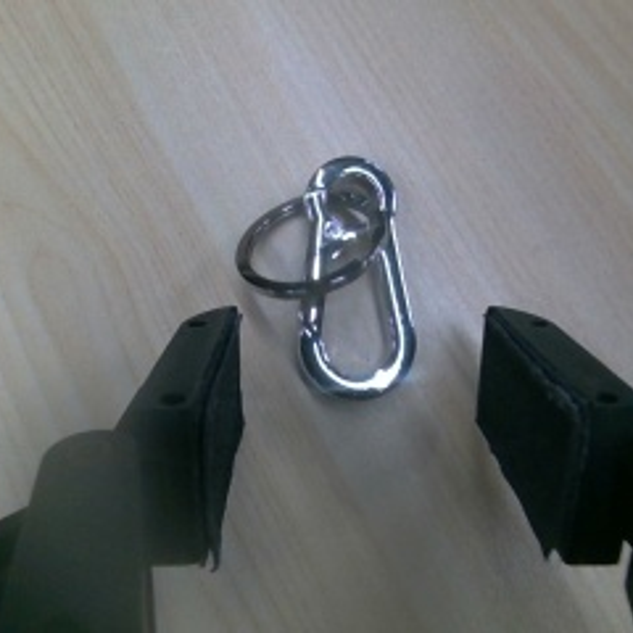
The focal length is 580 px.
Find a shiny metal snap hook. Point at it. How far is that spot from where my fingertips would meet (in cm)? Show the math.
Where the fingertips would meet: at (355, 349), depth ≈ 11.2 cm
Shiny metal snap hook: at (352, 185), depth ≈ 12.2 cm
Forward = object depth - fingertip depth = 12.2 - 11.2 = 1.0 cm
Right of the fingertips ≈ 0.0 cm
Down from the fingertips ≈ -3.4 cm
Distance = √(forward² + right² + down²) = √(1.0² + 0.0² + (-3.4)²) = 3.5 cm
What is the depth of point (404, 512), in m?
0.113
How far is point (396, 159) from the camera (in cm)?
12.4
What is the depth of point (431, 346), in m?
0.118
